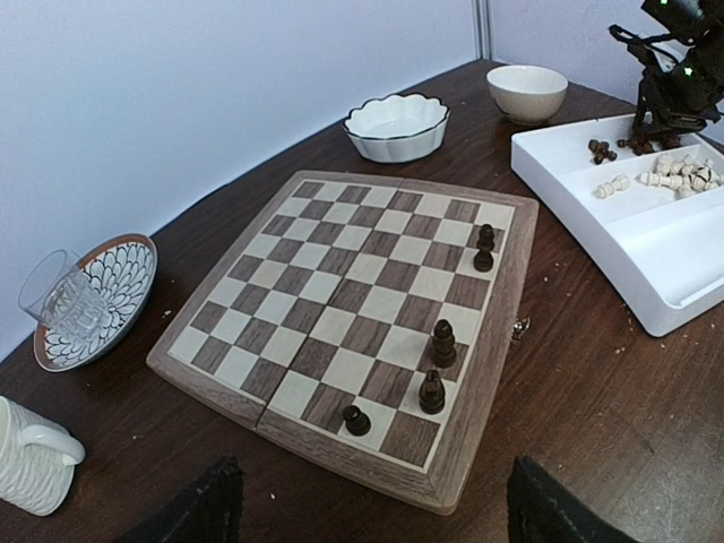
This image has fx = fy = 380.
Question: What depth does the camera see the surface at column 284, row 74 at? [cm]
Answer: 51.2

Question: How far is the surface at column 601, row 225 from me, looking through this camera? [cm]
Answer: 28.2

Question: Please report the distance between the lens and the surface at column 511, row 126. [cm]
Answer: 48.9

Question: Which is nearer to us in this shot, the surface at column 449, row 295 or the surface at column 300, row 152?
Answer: surface at column 449, row 295

